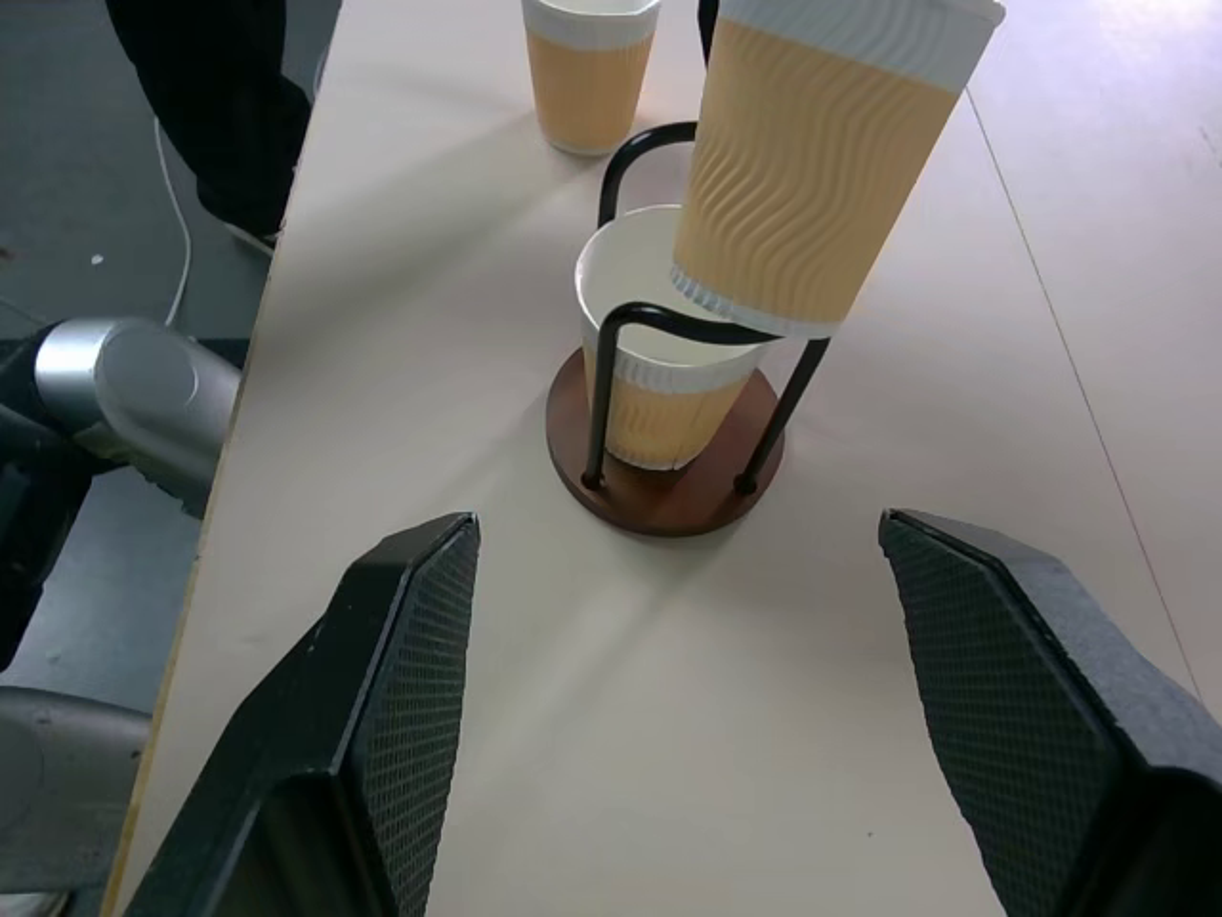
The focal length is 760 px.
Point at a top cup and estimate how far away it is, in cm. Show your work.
Pixel: (587, 46)
Opposite edges: (533, 78), (642, 78)
Apparent size = 642 - 533 = 109 px
Physical size ≈ 5.6 cm
Depth = focal length · physical size / apparent size = 760 · 5.6 / 109 = 39.0 cm
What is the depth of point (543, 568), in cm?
30.7
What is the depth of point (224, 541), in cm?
29.8
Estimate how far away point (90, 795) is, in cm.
40.5
